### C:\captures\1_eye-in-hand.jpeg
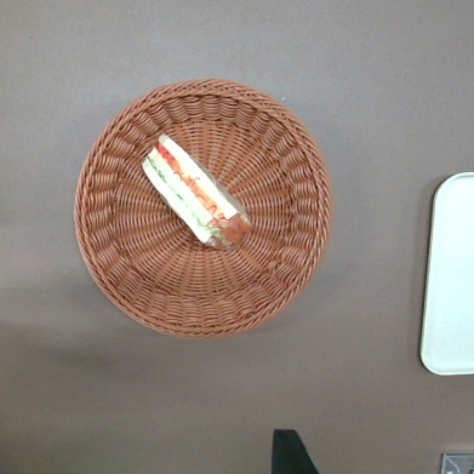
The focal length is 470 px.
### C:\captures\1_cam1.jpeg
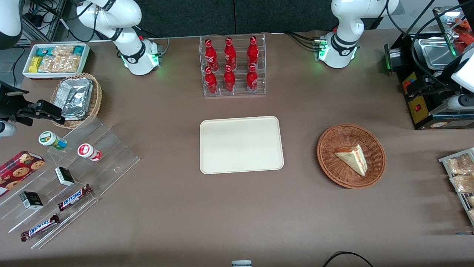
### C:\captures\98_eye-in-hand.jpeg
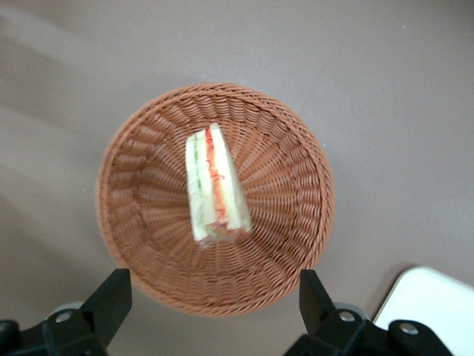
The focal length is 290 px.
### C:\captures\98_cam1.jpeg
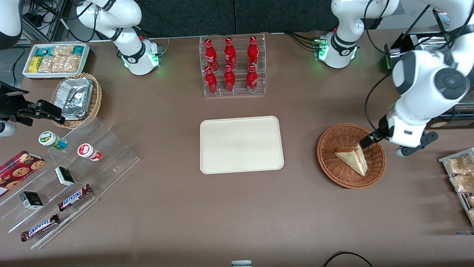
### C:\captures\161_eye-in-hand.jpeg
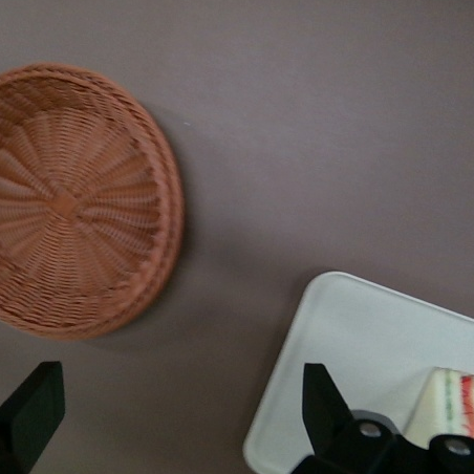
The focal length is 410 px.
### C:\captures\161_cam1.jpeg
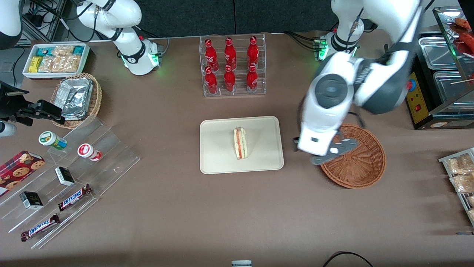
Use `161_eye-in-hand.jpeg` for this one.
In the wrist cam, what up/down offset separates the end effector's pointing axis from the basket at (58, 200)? up 4.2 centimetres
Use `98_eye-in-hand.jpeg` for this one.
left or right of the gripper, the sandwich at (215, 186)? left
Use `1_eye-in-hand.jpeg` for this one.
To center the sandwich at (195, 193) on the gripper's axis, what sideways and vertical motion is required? right 3.8 centimetres, up 9.3 centimetres
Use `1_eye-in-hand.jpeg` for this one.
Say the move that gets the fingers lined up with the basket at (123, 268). left 4.8 centimetres, up 0.4 centimetres
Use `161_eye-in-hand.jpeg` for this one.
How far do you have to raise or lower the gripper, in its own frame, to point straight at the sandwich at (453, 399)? down 16.8 centimetres
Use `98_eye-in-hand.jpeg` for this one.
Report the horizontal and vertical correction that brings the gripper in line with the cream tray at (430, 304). right 29.9 centimetres, down 17.2 centimetres
